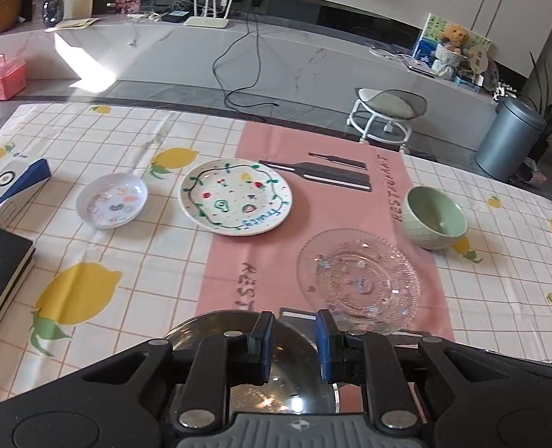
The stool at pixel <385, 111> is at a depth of 125.9 cm.
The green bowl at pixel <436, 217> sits 46.3 cm from the camera.
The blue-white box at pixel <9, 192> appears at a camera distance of 34.7 cm.
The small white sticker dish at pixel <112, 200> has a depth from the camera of 40.4 cm.
